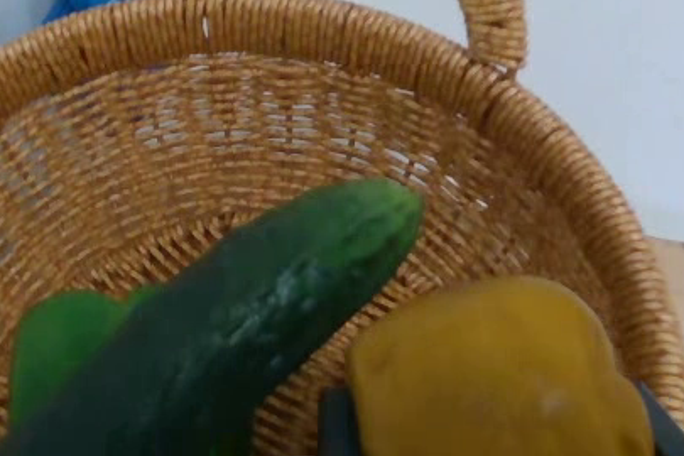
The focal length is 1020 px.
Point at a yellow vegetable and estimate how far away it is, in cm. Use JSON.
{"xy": [495, 424], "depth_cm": 15.4}
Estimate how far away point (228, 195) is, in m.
0.364
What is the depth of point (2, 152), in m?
0.348
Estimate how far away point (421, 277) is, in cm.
34.7
